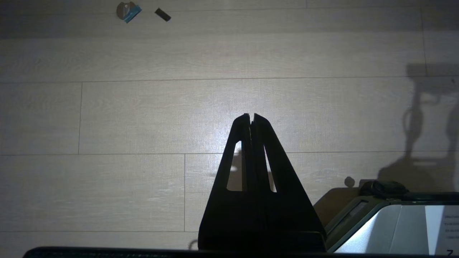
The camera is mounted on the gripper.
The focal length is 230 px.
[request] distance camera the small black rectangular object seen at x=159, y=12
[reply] 64.5 cm
